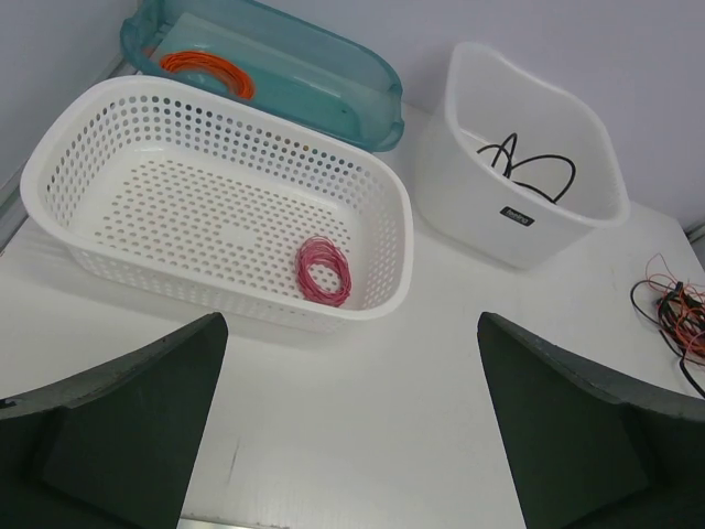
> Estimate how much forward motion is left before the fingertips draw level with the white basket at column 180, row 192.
30.7cm
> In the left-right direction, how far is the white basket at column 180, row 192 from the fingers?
left: 20.3cm
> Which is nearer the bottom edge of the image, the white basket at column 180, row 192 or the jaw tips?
the jaw tips
